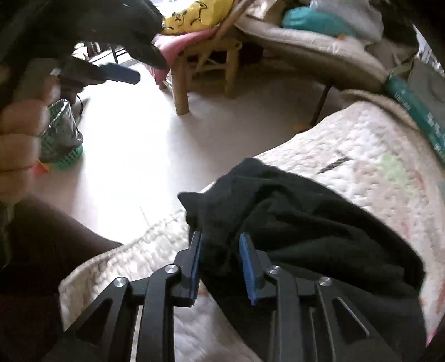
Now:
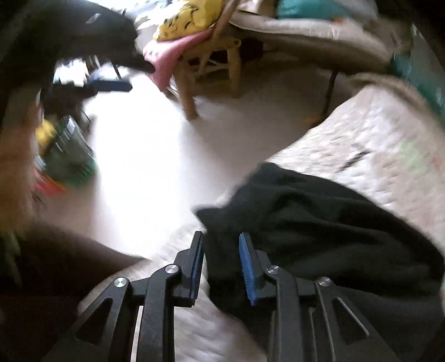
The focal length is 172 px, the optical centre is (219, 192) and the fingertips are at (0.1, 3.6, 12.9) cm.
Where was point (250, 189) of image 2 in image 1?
[233, 179]
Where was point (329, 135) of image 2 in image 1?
[313, 140]
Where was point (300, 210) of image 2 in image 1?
[283, 203]
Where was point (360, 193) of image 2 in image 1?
[338, 194]
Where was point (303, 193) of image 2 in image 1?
[285, 188]
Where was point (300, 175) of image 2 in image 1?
[283, 172]
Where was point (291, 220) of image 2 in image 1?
[274, 213]
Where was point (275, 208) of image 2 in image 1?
[258, 200]
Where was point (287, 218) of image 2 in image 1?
[270, 210]
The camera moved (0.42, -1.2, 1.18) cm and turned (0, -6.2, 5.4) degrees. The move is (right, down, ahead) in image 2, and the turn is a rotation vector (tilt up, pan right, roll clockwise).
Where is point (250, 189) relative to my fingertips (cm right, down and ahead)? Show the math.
Match in image 1: (233, 179)
Lens distortion: small
Corrected for the turn = (233, 179) rotated by (0, 6.2, -5.4) degrees = (251, 177)
Parallax in y = 177 - 189 = -12 px
Pixels from centre = 177 - 192 = -15 px
Depth = (focal length × move down - pixels from centre × move ahead) / parallax = (172 × (-1.2) - (-15) × 1.18) / (-12) = (-206.4 - (-17.7)) / (-12) = -188.7 / (-12) = 15.7 cm
Right of the camera = (x - centre x) × depth / focal length = (250 - 219) × 15.7 / 172 = 2.8 cm
Down from the camera = (y - centre y) × depth / focal length = (189 - 192) × 15.7 / 172 = -0.3 cm
From the fingertips = (right, down, depth) - fingertips = (2.8, -0.3, 15.7) - (0.1, 3.6, 12.9) = (2.7, -3.9, 2.8) cm
Between the fingers? no
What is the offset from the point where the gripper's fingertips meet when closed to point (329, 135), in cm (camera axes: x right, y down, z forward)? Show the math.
Match in image 1: (313, 140)
Lens distortion: too large to triangulate
Depth ≈ 18.9 cm
Right of the camera ≈ 14.8 cm
Down from the camera ≈ -7.7 cm
From the fingertips = (right, down, depth) - fingertips = (14.8, -7.7, 18.9) - (0.1, 3.6, 12.9) = (14.7, -11.3, 6.0) cm
Between the fingers? no
